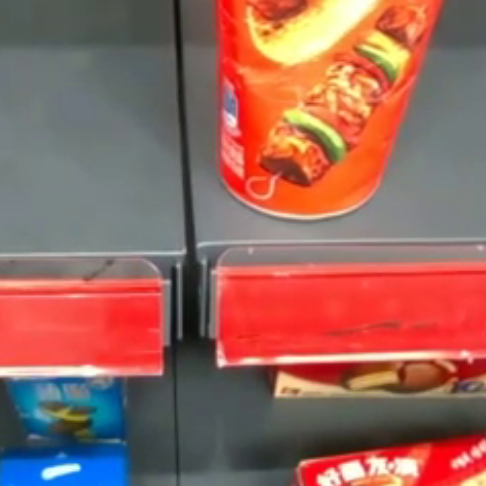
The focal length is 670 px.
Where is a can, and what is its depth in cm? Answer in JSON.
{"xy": [325, 19], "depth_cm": 18.9}
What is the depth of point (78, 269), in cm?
24.5
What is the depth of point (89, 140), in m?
0.279
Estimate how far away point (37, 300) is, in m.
0.246
